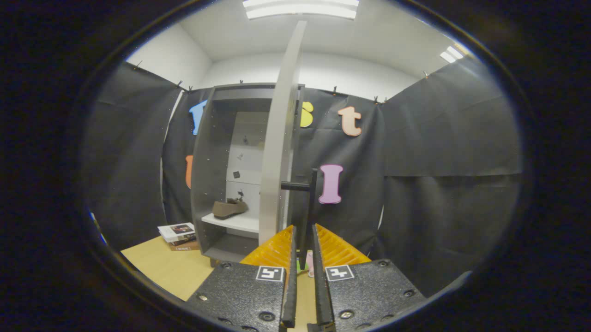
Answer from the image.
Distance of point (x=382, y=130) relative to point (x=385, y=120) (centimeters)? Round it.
~12 centimeters

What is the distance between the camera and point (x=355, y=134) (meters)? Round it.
~1.10 meters

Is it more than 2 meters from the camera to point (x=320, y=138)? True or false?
false

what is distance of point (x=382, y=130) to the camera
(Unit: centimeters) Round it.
~111 centimeters

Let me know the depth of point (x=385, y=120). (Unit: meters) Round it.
~1.08 meters

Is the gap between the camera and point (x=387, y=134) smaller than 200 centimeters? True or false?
true

